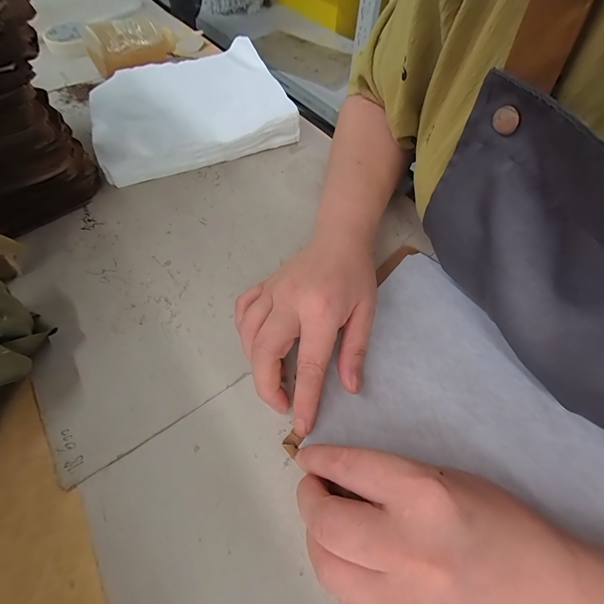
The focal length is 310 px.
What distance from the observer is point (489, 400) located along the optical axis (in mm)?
225

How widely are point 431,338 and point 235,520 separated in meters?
0.187

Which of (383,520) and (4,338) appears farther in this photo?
(4,338)

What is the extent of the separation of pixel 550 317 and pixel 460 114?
5.62 inches

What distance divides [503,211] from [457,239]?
0.129ft

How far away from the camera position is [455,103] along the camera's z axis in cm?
20.8

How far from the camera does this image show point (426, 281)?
0.279m

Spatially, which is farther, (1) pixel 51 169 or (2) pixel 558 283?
(1) pixel 51 169

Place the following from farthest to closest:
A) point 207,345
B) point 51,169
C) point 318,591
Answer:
point 51,169 > point 207,345 > point 318,591

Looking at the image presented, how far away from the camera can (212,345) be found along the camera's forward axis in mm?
246

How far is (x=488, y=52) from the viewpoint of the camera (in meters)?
0.181

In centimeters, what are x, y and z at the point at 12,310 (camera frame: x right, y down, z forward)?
(-20.0, 0.6, 21.6)

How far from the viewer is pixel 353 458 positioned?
0.159 m

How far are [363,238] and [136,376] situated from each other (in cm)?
20.0

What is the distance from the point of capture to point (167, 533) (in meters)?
0.182

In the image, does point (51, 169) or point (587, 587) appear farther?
point (51, 169)

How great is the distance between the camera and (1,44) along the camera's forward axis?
0.621ft

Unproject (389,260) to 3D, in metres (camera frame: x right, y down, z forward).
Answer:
(0.082, -0.039, 0.291)

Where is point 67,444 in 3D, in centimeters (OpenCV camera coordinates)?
(-15.5, 9.4, 20.5)

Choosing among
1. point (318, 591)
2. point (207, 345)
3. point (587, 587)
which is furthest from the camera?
point (207, 345)

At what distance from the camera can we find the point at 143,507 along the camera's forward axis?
188 millimetres

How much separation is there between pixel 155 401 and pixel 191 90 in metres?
0.400

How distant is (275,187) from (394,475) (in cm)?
29.9
